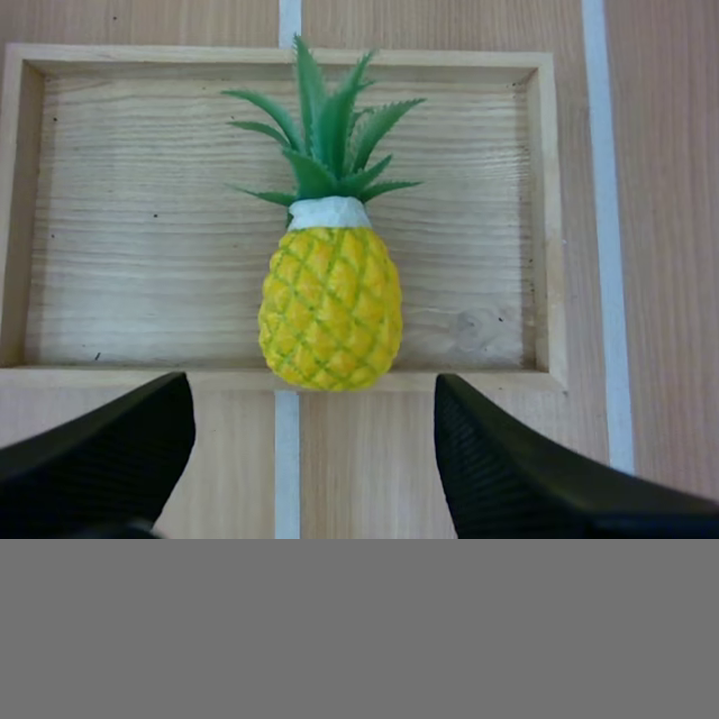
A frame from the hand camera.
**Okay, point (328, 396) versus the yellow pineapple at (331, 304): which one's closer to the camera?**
the yellow pineapple at (331, 304)

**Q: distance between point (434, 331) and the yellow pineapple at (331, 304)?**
~3 inches

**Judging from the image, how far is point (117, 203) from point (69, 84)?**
~3 inches

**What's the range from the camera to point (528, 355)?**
~8 inches

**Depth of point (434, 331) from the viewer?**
~8 inches

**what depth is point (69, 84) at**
~9 inches

